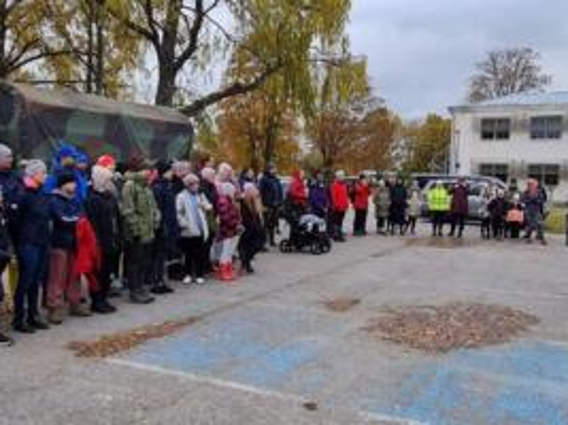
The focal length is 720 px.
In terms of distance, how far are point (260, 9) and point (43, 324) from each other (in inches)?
584

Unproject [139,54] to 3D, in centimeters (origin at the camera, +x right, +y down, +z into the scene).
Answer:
(-423, -462, 2090)

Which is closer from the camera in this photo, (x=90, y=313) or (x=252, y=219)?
(x=90, y=313)

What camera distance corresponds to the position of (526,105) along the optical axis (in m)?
48.0

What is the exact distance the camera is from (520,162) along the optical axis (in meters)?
48.5

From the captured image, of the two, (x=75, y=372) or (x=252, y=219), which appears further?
(x=252, y=219)

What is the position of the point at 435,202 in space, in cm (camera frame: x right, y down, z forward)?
(380, -24, 1828)

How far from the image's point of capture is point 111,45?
2095 centimetres

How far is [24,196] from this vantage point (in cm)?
627

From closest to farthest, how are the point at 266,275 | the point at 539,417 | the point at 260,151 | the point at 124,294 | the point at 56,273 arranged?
the point at 539,417
the point at 56,273
the point at 124,294
the point at 266,275
the point at 260,151

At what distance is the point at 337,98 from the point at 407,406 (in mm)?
16950

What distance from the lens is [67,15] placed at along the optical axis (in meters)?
21.0

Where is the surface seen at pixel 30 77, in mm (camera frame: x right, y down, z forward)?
(-7878, -4199, 22180)

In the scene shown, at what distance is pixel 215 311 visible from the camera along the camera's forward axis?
7.52 m

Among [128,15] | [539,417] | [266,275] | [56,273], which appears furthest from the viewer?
[128,15]

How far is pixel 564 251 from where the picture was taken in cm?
1552

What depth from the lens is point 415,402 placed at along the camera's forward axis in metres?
4.77

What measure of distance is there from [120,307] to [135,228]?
854 millimetres

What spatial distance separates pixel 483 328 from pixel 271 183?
702 centimetres

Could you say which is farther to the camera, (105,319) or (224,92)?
(224,92)

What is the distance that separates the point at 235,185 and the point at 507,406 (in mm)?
6296

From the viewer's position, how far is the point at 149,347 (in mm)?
5919

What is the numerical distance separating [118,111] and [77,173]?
7.85m
